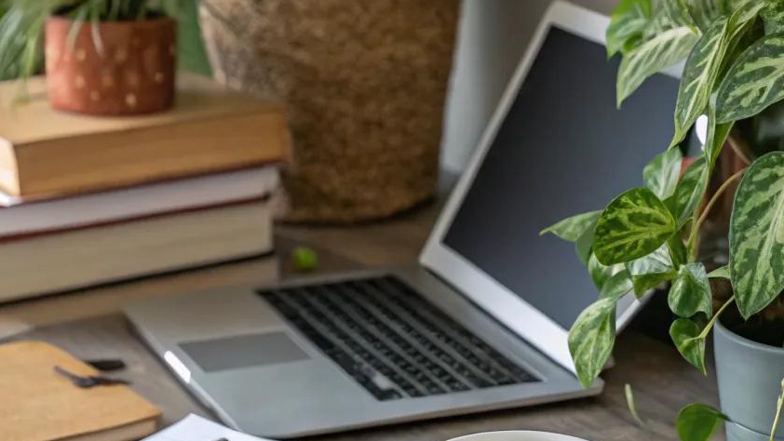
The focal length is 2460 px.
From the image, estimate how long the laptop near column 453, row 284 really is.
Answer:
0.3 metres
